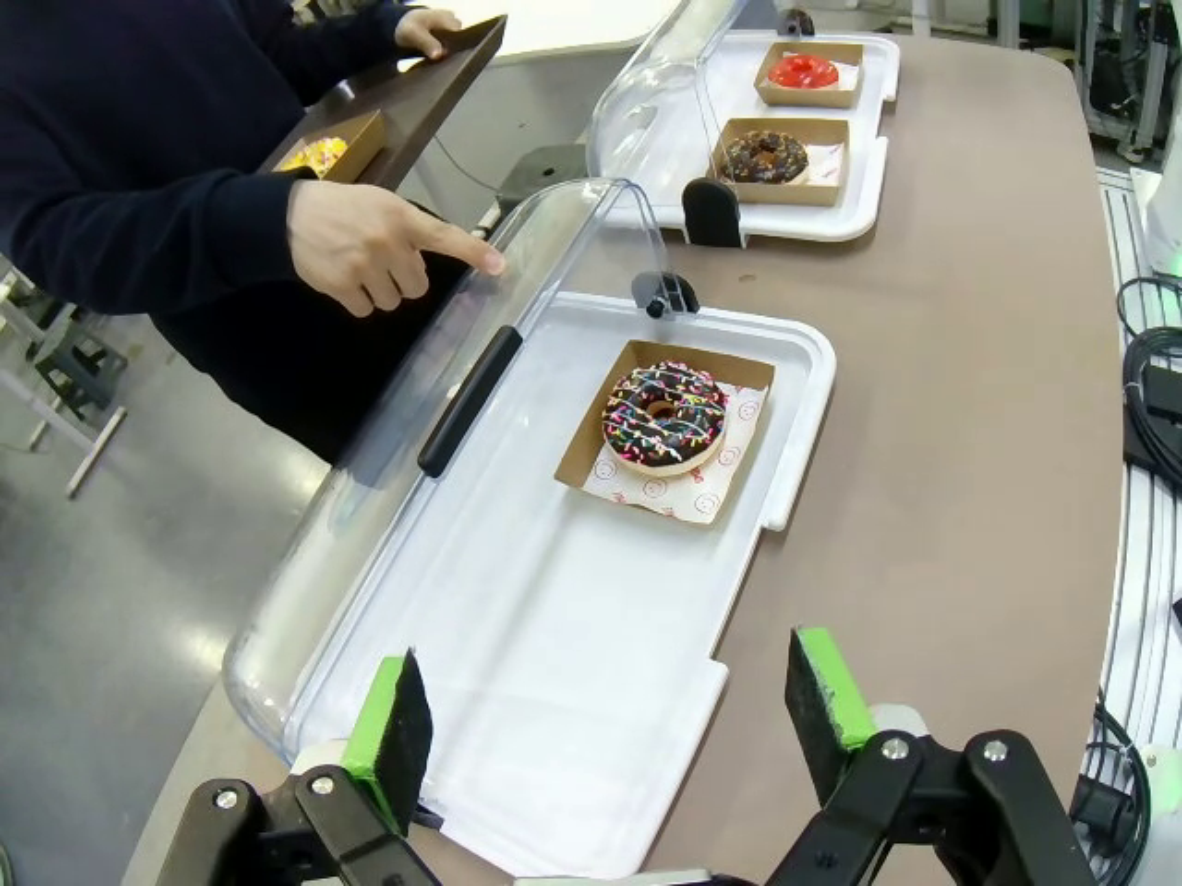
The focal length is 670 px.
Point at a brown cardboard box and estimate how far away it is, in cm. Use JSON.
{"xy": [362, 133], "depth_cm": 53.5}
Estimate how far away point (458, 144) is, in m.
2.435
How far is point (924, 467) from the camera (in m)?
0.450
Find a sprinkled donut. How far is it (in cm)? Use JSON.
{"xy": [667, 407], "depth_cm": 51.0}
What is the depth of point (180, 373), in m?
2.611
